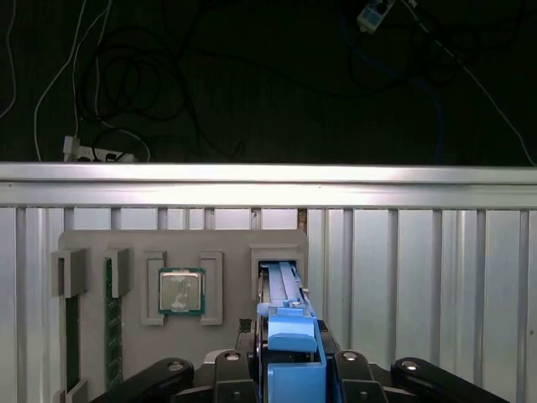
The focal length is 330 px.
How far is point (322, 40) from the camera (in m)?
1.10
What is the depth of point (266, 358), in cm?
12.2
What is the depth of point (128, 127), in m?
1.10
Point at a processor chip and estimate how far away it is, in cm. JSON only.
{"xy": [181, 297], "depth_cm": 26.2}
